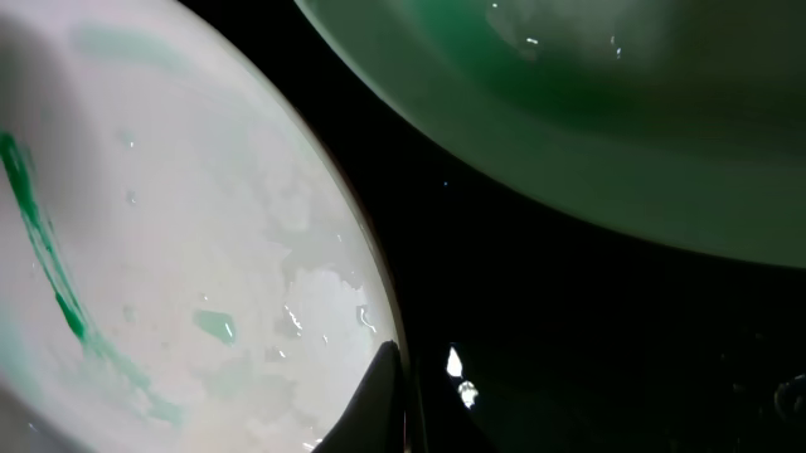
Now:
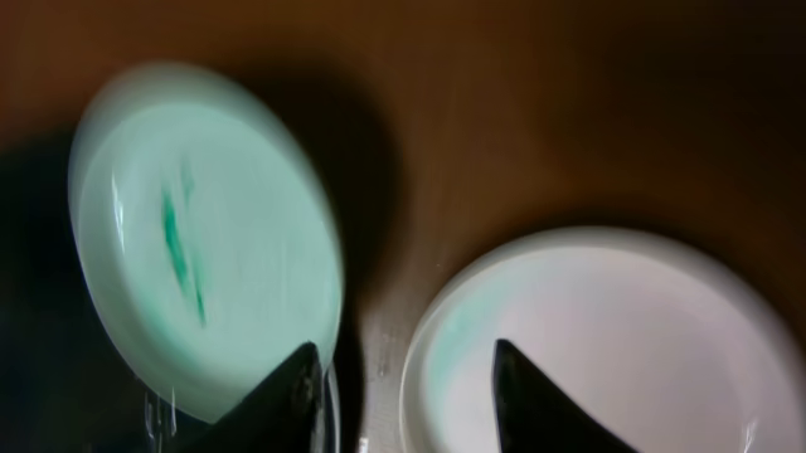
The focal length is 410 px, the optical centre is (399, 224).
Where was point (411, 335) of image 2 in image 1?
out of view
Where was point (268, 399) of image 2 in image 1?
on the gripper
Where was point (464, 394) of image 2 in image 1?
out of view
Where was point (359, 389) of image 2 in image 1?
out of view
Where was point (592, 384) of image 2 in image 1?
out of view
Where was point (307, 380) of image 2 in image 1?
on the gripper
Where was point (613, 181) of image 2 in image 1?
out of view
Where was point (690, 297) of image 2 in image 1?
out of view
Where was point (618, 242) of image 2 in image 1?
out of view
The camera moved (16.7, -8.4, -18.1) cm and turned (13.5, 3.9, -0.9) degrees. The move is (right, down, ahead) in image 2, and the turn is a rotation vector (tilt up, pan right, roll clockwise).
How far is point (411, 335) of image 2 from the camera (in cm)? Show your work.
Same point in image 1: out of view, so can't triangulate
Depth by eye ≈ 23.7 cm
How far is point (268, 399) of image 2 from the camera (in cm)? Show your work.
Same point in image 1: it moves with the camera, so can't triangulate
Depth by eye ≈ 6.6 cm
